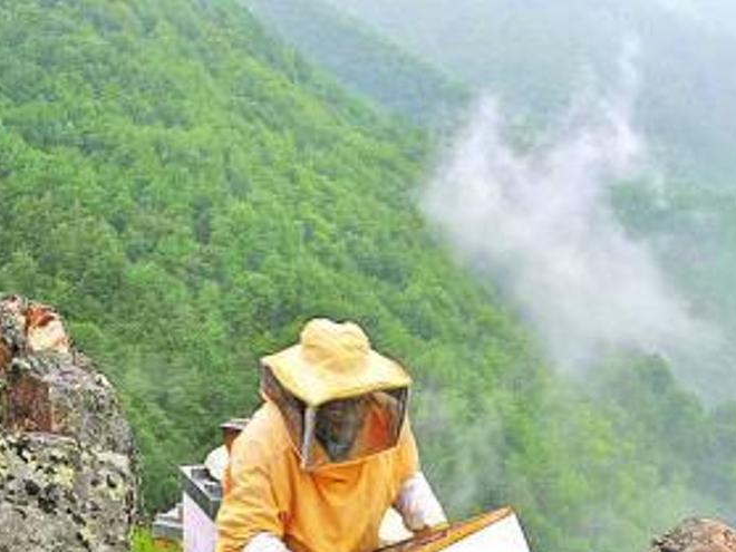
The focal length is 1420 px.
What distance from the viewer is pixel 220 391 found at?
196ft

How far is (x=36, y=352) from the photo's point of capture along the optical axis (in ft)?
33.2

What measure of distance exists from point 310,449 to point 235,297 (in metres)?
71.5

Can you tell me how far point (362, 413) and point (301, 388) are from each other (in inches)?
14.8

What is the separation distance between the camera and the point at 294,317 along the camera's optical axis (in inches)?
3083

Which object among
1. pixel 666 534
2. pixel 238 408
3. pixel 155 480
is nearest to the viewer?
pixel 666 534

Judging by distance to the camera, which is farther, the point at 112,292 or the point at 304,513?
the point at 112,292

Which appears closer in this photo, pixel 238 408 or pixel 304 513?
pixel 304 513

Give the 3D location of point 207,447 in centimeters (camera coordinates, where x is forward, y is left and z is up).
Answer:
(5061, 571, -612)

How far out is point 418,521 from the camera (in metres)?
7.54

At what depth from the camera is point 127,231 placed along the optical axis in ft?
257

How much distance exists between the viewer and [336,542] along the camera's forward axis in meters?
7.27

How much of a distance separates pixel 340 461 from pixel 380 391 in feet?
1.36

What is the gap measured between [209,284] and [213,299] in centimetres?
231

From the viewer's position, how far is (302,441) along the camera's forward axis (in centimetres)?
678

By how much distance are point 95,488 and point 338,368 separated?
4.14 feet

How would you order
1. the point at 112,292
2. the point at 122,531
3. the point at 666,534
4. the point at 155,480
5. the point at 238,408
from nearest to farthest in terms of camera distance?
the point at 122,531, the point at 666,534, the point at 155,480, the point at 238,408, the point at 112,292

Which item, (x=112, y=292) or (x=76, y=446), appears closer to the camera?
(x=76, y=446)

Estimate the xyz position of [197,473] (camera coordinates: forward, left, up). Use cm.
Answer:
(838, 100, -117)

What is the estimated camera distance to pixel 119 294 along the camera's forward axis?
226ft

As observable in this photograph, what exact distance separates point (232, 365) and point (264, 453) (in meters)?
58.4

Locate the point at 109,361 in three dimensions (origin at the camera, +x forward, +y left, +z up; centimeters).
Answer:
(5612, 1021, -340)

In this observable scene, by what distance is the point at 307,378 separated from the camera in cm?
674
